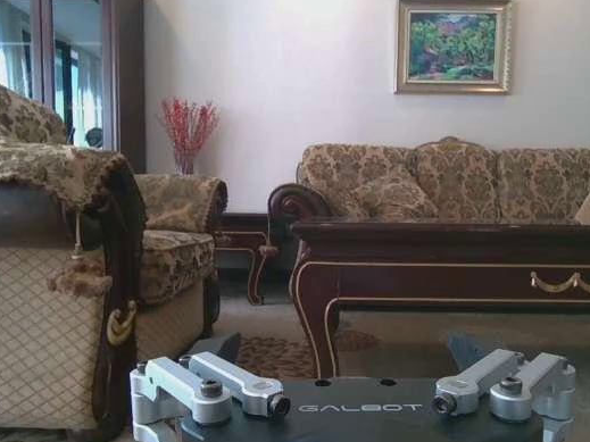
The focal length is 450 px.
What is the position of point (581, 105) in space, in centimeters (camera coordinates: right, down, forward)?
(202.4, -82.2, 305.9)

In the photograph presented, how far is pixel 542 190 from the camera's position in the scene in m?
2.76

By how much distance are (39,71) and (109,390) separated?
266.9 centimetres

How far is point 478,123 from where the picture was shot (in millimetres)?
3131

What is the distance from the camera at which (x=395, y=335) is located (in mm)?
1885

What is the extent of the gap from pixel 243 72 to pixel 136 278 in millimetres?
2426

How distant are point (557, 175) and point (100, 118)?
2.96m

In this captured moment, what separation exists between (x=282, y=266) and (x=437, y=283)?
190.6 cm

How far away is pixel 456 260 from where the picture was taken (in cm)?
112.8

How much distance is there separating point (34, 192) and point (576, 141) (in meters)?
3.37

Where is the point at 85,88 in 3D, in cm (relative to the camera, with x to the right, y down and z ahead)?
(-135.7, -86.3, 301.7)

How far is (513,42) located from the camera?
3090 millimetres

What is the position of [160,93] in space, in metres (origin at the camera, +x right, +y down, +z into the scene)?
(-0.963, -0.915, 3.317)

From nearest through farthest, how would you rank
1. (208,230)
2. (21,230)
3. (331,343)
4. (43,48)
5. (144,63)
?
(21,230) < (331,343) < (208,230) < (43,48) < (144,63)

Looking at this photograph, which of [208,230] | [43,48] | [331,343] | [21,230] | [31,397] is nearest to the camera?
[21,230]

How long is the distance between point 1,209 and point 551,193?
2.88 meters

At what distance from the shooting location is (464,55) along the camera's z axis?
311.6cm

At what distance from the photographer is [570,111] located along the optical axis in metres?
3.07

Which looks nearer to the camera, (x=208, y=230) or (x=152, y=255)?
(x=152, y=255)

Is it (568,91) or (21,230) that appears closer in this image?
(21,230)

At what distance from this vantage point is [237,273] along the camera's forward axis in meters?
3.24

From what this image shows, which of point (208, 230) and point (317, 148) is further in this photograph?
point (317, 148)

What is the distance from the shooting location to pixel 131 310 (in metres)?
1.10
